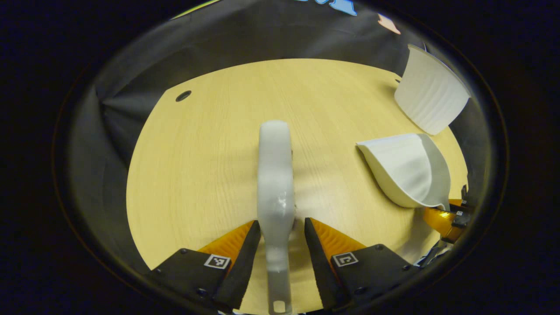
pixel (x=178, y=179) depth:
0.187 m
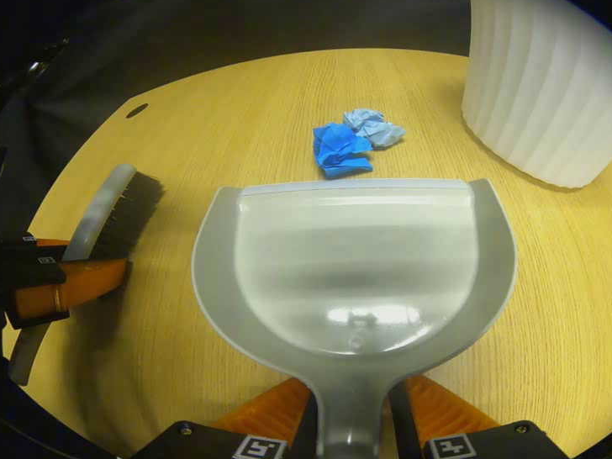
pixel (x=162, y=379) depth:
0.152 m
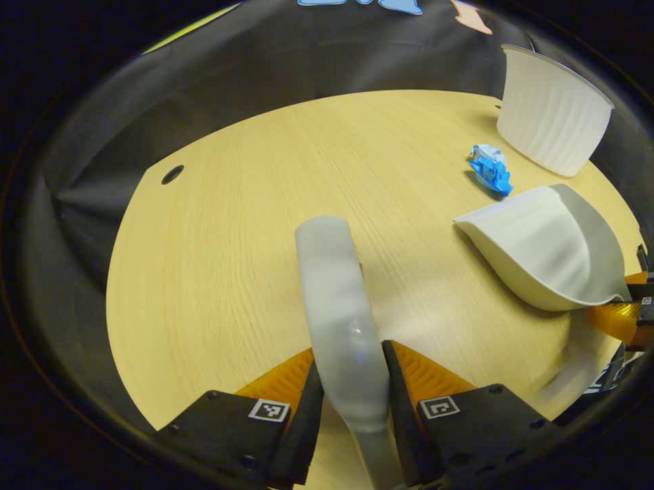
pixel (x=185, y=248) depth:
0.224 m
